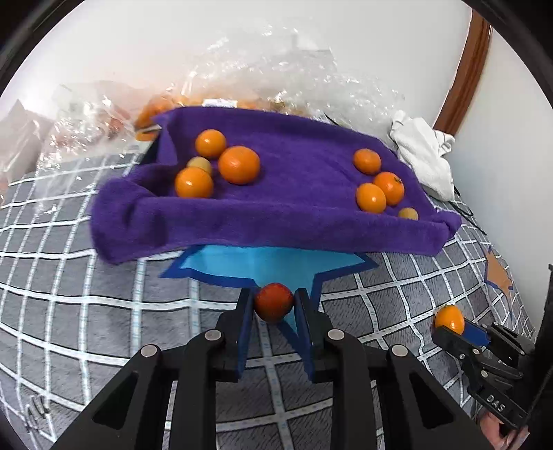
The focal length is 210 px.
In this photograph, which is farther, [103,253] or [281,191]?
[281,191]

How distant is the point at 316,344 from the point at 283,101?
0.376m

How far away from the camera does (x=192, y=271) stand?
13.9cm

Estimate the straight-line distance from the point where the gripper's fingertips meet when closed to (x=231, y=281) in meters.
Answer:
0.031

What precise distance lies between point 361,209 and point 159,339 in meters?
0.211

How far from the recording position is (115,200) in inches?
4.31

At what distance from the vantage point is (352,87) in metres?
0.324

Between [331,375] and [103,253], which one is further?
[103,253]

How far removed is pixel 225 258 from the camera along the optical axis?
5.95 inches

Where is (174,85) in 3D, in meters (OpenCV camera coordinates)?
(-0.171, -0.269, 0.267)

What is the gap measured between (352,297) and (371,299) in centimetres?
1.8

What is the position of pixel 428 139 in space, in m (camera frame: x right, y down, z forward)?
(0.294, -0.191, 0.288)

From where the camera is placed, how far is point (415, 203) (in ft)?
0.772

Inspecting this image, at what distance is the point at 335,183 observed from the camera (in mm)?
238

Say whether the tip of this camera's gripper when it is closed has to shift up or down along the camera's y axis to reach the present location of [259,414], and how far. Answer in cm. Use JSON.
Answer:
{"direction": "down", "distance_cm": 6.3}

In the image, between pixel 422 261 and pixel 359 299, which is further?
pixel 422 261

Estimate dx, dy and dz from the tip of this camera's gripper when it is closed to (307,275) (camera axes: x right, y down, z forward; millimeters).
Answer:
(26, -8, 27)

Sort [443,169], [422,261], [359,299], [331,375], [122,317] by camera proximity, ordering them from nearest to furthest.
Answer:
1. [331,375]
2. [122,317]
3. [359,299]
4. [422,261]
5. [443,169]

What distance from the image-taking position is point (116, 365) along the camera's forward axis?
0.278ft

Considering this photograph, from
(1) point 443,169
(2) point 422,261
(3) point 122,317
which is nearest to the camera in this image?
(3) point 122,317

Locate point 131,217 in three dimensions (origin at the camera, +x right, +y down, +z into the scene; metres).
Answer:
(-0.091, -0.015, 0.114)

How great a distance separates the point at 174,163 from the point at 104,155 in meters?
0.126

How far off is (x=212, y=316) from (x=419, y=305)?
17.8 centimetres

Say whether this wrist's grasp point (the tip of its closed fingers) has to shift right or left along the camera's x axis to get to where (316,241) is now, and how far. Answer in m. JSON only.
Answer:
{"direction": "right", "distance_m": 0.034}

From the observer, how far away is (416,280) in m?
0.177

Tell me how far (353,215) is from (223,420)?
165mm

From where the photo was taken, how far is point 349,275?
16.6 cm
